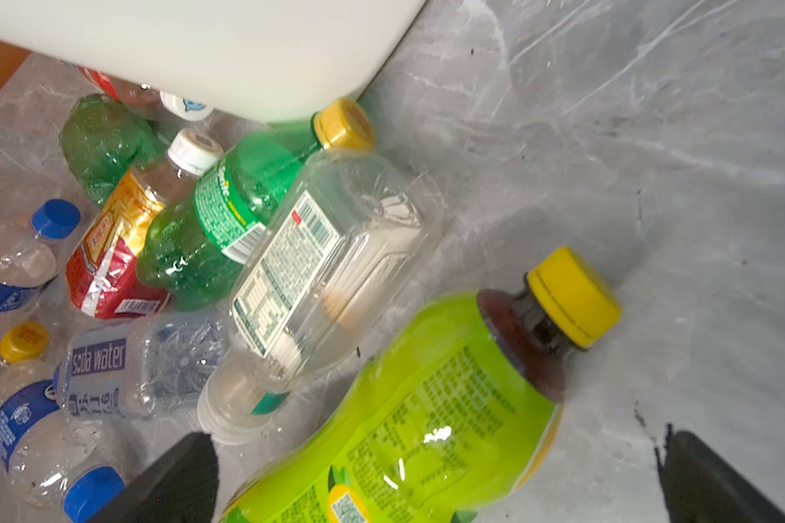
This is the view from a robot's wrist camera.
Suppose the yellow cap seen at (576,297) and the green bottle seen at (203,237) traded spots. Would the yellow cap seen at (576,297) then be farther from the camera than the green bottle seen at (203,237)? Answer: yes
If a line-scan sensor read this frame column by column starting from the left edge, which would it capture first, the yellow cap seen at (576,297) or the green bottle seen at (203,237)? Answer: the green bottle
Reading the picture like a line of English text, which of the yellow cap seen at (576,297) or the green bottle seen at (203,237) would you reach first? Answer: the green bottle
